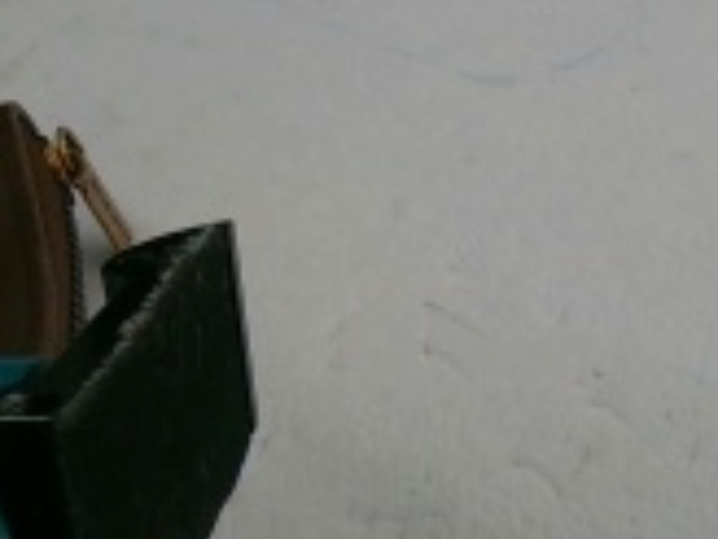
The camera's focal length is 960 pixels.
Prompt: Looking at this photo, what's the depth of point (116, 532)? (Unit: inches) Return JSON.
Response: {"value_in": 3.1}

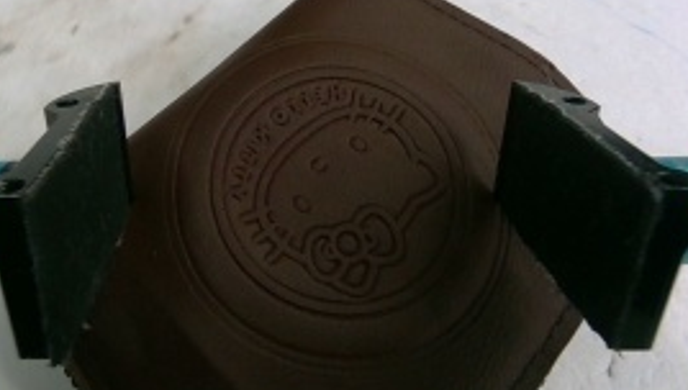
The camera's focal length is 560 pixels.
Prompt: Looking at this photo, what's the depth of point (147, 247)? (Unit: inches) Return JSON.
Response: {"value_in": 3.6}

